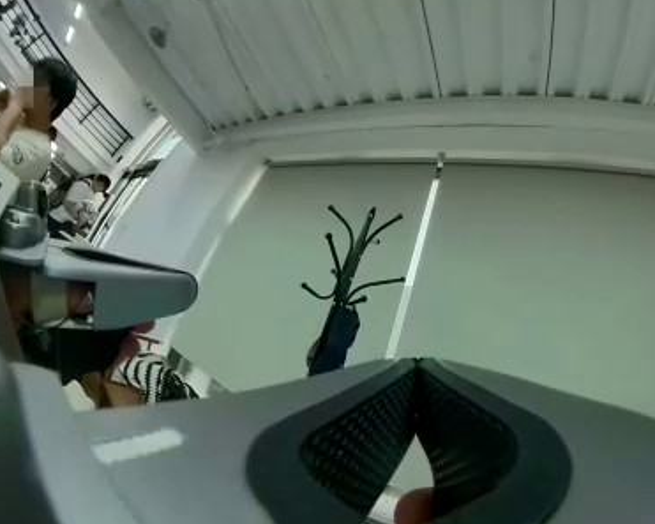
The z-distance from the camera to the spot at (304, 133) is 219 cm.
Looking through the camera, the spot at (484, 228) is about 126 cm away.
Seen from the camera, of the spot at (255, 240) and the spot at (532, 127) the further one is the spot at (255, 240).
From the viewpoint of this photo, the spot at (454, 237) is 133 cm away.
